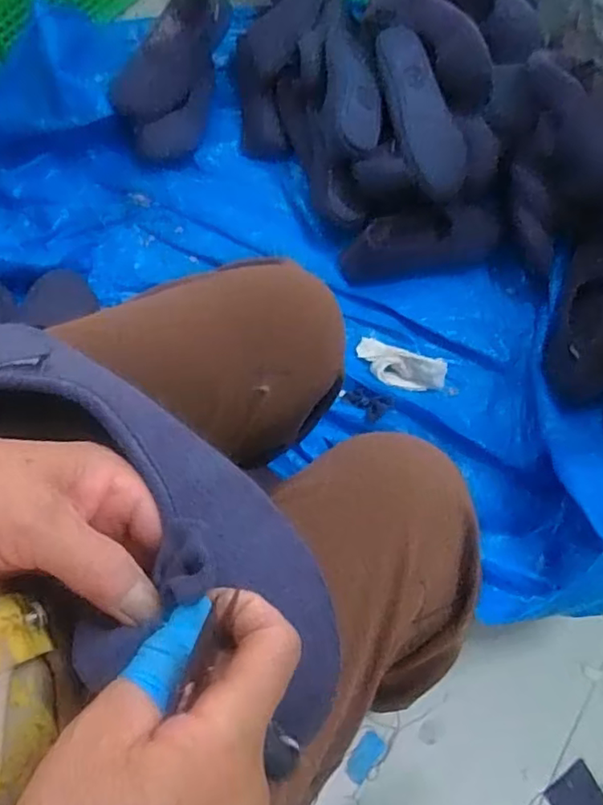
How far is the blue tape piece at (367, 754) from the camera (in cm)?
71.1
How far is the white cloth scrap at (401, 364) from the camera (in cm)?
88.4
